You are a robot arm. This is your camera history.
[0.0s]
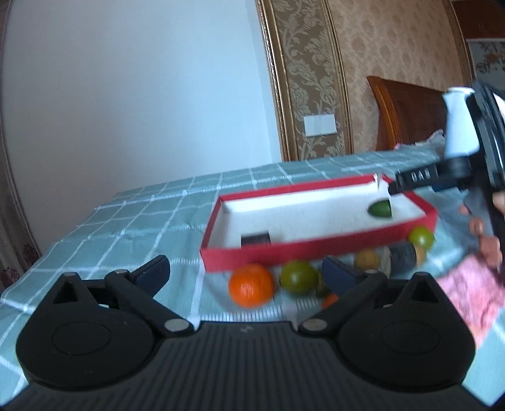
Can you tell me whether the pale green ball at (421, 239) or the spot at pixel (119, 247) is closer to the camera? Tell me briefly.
The pale green ball at (421, 239) is nearer.
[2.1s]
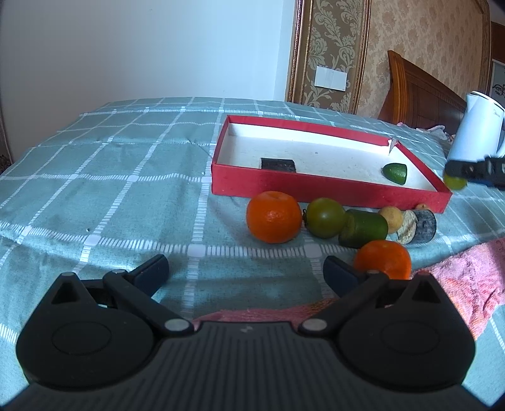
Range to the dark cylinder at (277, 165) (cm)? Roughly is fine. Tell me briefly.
That's 23cm.
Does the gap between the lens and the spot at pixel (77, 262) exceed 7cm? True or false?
true
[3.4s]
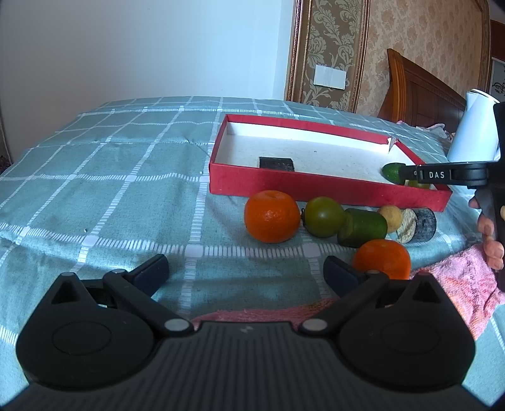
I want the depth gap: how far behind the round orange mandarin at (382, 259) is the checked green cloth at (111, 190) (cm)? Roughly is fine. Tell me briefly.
The checked green cloth at (111, 190) is 9cm farther back.
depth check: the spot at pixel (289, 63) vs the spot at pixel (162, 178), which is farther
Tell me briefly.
It would be the spot at pixel (289, 63).
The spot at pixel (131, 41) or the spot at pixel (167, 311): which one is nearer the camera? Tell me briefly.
The spot at pixel (167, 311) is closer.
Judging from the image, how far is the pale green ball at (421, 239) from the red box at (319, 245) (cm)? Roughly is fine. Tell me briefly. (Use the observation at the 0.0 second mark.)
13cm
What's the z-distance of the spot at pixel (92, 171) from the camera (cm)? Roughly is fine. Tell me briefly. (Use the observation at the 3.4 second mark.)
Around 25cm.
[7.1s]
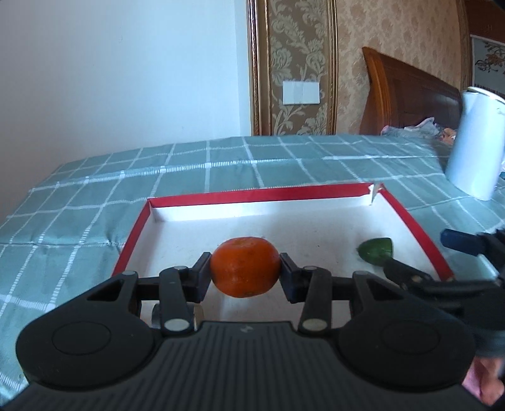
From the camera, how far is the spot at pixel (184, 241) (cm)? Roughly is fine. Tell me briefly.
Depth: 27cm.
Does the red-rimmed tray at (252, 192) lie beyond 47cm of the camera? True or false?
false
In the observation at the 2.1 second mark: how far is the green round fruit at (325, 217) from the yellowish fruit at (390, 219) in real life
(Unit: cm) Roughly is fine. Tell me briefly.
Around 7cm.
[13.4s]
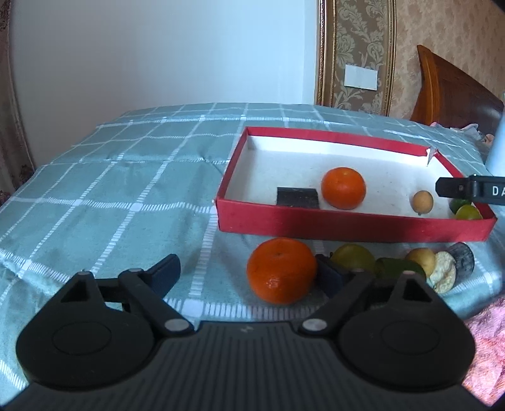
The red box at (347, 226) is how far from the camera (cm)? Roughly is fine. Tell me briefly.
Roughly 17cm.
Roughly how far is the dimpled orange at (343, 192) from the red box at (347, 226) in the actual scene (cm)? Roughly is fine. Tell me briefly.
roughly 4cm
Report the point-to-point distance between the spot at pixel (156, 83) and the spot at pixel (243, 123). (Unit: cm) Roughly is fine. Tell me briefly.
My estimate is 52cm.
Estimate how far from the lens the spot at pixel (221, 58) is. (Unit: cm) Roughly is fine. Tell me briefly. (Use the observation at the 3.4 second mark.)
Around 80cm.
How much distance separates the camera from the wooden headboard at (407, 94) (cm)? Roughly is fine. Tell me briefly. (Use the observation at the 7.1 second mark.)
102cm or so.
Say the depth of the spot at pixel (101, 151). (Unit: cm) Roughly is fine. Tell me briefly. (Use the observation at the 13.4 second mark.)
Approximately 36cm.
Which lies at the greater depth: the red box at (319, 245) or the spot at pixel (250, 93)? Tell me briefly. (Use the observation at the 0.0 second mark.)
I think the spot at pixel (250, 93).
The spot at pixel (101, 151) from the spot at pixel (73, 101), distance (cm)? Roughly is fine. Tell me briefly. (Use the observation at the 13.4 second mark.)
roughly 61cm
